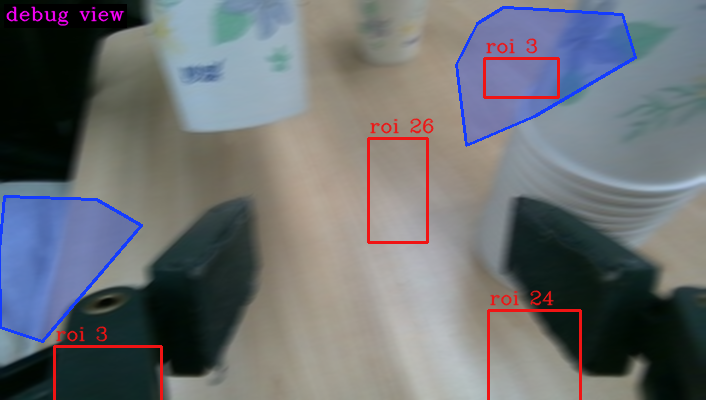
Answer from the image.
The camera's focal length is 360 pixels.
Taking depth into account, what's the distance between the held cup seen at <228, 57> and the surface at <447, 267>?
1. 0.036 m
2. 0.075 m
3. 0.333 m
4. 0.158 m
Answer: 4
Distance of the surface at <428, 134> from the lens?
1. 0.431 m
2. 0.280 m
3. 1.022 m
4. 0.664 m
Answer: 2
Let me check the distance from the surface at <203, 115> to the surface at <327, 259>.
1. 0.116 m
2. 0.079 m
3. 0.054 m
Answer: 1
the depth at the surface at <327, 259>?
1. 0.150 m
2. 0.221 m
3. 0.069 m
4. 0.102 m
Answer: 2
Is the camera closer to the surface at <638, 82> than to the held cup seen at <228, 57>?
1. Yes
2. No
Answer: 1
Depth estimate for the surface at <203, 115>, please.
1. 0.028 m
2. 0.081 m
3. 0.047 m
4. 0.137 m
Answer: 4
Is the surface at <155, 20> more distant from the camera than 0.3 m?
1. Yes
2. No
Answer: 2
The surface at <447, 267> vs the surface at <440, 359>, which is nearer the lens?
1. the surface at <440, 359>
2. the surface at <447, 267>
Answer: 1
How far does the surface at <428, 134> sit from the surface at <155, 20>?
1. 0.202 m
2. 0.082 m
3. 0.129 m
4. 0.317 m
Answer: 1
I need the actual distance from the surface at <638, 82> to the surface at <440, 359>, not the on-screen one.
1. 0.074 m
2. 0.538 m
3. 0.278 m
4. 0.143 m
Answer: 4
